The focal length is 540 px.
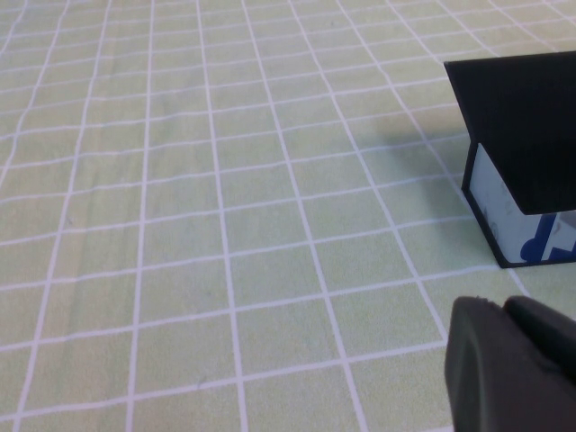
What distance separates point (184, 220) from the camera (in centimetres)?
31.9

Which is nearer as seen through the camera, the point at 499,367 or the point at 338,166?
the point at 499,367

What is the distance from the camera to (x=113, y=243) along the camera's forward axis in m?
0.31

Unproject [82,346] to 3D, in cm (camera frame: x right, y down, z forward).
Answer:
(-9.6, 5.9, 26.0)

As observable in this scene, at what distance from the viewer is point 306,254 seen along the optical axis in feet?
0.97

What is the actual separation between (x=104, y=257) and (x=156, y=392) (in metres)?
0.09

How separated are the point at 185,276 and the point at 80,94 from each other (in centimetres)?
22.8

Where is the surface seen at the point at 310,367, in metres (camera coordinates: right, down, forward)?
(0.011, 0.065, 0.245)

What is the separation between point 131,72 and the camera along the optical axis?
1.518 feet

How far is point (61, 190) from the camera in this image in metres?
0.35

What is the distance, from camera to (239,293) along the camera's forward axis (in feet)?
0.91

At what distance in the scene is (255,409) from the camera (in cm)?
23.2

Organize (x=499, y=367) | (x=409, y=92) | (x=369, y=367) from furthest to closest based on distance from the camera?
1. (x=409, y=92)
2. (x=369, y=367)
3. (x=499, y=367)

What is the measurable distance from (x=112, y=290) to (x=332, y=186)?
14.2cm

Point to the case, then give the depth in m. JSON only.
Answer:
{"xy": [526, 153], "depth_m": 0.287}

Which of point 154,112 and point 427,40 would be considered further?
point 427,40

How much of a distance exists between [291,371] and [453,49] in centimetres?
32.7

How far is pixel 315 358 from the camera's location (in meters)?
0.25
